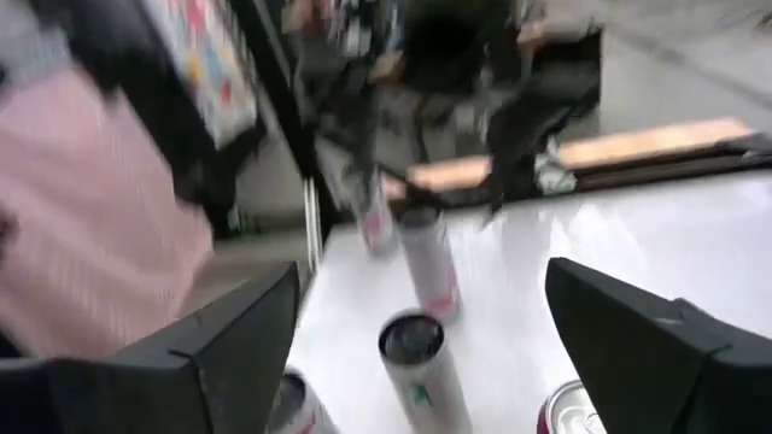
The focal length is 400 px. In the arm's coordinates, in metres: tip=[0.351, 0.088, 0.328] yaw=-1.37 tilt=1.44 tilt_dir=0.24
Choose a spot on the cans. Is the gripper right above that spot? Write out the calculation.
Cans: at (415, 350)
Where the gripper would land: below the image
Offset right in the image ≈ -0.034 m
Offset up in the image ≈ 0.132 m
Image right, in the arm's axes = (cos(yaw), sin(yaw)) = (cos(-1.37), sin(-1.37)) = (0.199, -0.980)
Image up, in the arm's axes = (-sin(yaw), cos(yaw)) = (0.980, 0.199)
Move = offset right × image right + offset up × image up = -0.034 × (0.199, -0.980) + 0.132 × (0.980, 0.199) = (0.123, 0.060) m
Target = tip + move = (0.351, 0.088) + (0.123, 0.060) = (0.474, 0.148) m
Distance to move = √(0.123² + 0.060²) = 0.137 m
Lined up (within 0.02 m)? 0.137 ≥ 0.02, so no
